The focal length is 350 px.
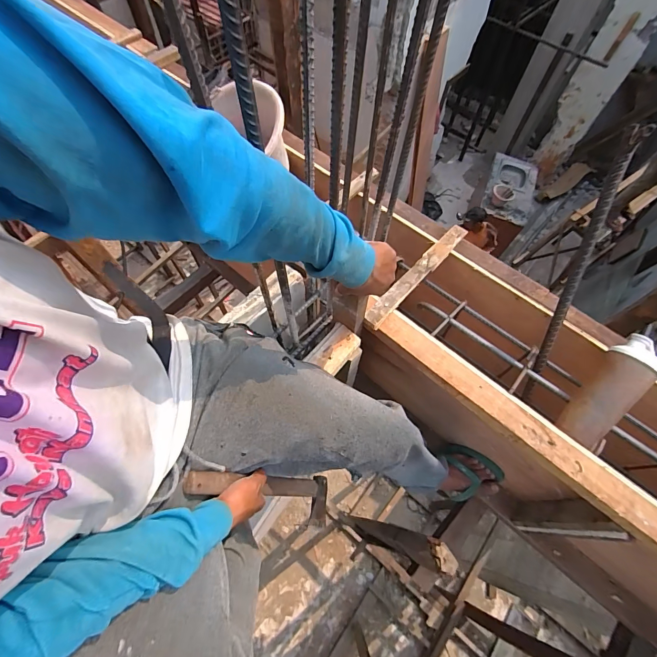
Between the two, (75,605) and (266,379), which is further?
(266,379)

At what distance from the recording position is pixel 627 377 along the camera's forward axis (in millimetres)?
618

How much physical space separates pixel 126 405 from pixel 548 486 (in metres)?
0.829

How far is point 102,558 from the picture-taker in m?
0.358

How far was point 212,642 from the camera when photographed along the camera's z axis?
43.9 centimetres

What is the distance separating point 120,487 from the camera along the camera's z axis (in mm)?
339

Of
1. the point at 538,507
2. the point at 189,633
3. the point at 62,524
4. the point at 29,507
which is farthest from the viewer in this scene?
the point at 538,507

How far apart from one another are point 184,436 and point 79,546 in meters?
0.144

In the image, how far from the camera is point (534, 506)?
2.675 ft

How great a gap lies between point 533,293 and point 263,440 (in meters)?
0.616

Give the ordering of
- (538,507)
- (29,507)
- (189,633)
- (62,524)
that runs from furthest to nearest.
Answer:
(538,507) → (189,633) → (62,524) → (29,507)

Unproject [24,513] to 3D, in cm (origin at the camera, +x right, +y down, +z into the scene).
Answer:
(-21.1, 12.8, 24.3)

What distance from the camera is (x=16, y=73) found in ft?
0.546

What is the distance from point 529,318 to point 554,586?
2.128 meters

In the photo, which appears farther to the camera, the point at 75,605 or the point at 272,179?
the point at 75,605

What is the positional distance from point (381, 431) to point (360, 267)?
0.251 m

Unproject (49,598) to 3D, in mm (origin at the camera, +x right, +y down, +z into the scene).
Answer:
(-246, 238, 308)

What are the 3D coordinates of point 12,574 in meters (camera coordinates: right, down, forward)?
(-0.225, 0.175, 0.249)

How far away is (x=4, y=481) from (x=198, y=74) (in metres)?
0.342

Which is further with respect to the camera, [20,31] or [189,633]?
[189,633]

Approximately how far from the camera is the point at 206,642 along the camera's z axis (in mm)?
434

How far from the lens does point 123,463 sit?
0.312 meters

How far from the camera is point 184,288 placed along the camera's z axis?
1.239 meters
